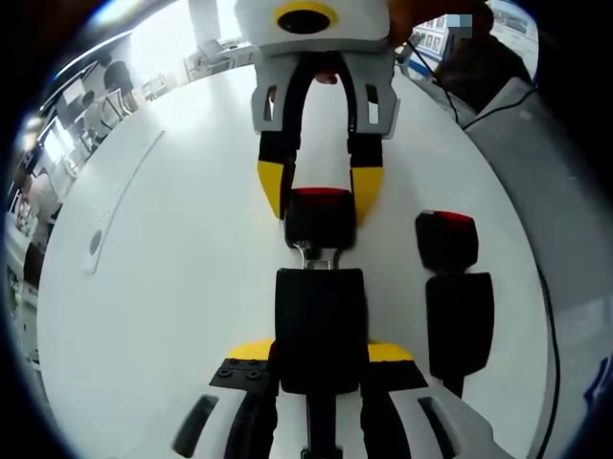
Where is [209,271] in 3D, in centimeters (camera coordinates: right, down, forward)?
(-8.8, 2.1, 14.9)

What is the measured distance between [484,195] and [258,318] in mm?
283

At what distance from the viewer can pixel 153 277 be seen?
0.476ft

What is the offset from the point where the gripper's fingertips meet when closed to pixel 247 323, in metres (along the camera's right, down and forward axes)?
(-0.053, -0.002, 0.017)

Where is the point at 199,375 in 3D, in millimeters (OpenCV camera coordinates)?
(-89, 99, 112)

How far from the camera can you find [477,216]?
0.172 meters

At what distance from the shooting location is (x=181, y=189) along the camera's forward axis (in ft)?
0.624

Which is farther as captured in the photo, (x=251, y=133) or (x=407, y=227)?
(x=251, y=133)

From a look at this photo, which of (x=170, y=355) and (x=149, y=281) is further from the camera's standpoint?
(x=149, y=281)

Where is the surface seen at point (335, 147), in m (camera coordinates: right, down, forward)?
(0.022, -0.111, 0.210)

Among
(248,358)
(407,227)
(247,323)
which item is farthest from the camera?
(407,227)

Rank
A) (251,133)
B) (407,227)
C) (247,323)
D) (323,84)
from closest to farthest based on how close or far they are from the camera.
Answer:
(247,323), (407,227), (251,133), (323,84)

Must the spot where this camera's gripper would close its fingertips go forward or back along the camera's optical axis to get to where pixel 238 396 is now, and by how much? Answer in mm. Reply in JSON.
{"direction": "back", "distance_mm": 64}

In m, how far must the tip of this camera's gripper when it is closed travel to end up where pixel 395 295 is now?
0.064

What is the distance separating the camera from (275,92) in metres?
0.107

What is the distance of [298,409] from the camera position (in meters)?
0.105

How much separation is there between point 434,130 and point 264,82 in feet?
0.889

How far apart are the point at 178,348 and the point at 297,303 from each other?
0.372ft

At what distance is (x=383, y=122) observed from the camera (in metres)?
0.107

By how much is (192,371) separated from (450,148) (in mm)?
390

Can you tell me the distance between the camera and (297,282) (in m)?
0.111

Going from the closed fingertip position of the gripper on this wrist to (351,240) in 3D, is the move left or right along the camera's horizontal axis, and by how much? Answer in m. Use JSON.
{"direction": "right", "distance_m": 0.022}

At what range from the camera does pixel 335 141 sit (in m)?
0.216

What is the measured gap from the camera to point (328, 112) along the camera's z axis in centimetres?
25.0

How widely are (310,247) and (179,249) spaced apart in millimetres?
124

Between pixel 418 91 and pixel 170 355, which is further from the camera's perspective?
pixel 418 91

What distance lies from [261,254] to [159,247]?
0.114 m
